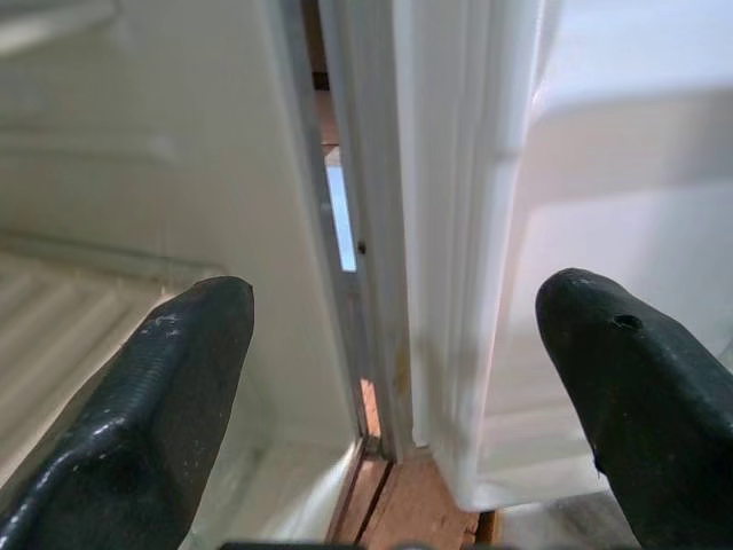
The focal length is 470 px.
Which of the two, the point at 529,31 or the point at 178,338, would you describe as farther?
the point at 529,31

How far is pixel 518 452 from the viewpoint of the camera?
329 mm

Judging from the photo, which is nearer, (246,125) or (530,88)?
(530,88)

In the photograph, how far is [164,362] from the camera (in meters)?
0.064

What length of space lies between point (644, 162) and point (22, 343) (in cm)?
36.1

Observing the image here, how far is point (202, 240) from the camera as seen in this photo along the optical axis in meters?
0.317

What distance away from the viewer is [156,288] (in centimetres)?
29.6

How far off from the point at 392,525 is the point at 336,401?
15.1cm

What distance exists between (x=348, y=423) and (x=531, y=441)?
0.573 feet

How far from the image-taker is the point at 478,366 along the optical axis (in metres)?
0.244

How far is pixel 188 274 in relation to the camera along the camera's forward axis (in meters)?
0.324

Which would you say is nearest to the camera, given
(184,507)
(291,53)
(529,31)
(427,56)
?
(184,507)

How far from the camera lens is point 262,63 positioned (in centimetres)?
22.2

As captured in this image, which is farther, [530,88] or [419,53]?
[419,53]

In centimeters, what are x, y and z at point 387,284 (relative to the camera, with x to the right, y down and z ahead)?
(1.2, 0.7, 30.2)

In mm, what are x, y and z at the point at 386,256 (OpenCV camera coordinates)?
(11, -10, 285)

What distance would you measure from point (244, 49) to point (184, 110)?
0.177 ft

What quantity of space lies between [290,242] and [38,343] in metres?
0.151

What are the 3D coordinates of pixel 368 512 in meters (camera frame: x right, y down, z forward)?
(-0.001, 0.242, 0.468)

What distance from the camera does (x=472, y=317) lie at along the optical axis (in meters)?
0.220

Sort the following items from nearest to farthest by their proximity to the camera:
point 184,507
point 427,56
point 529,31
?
point 184,507 < point 529,31 < point 427,56

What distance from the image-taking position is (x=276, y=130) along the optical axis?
24.6 cm

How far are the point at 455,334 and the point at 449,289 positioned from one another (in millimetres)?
27
